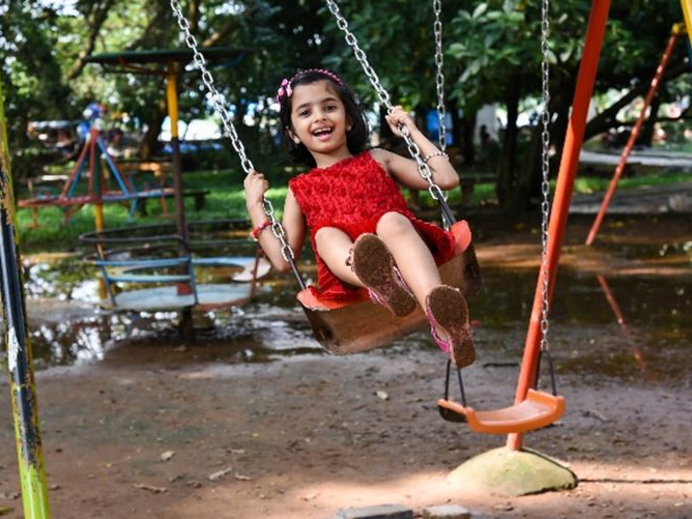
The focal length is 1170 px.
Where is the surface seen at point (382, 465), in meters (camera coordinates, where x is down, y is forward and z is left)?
(0.94, 5.37, -0.17)

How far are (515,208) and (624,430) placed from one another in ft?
33.3

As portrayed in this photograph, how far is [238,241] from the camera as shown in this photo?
25.2 ft

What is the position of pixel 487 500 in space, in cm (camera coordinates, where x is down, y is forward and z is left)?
(100, 489, -59)

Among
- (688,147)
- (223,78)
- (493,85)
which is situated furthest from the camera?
(688,147)

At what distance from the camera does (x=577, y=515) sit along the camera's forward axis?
15.3ft

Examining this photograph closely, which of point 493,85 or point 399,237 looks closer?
point 399,237

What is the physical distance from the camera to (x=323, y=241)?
3.90m

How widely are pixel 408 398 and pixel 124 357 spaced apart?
234cm

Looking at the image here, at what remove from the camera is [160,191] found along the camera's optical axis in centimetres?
1309

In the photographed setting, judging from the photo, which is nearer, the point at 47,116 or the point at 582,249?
the point at 582,249

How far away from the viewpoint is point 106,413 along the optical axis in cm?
651

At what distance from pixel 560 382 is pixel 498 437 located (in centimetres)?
100

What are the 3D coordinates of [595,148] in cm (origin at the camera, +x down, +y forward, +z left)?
(-325, 3451, -730)

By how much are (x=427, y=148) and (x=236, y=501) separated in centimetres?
186

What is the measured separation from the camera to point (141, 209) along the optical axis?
17.7 metres

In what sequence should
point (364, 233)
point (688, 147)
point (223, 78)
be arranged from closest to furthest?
point (364, 233), point (223, 78), point (688, 147)

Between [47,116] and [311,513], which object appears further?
[47,116]

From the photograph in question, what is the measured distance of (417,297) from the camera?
11.9 ft

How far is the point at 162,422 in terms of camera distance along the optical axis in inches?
247

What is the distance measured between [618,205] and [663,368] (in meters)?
9.91

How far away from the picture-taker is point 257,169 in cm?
1775

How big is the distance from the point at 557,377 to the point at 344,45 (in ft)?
23.8
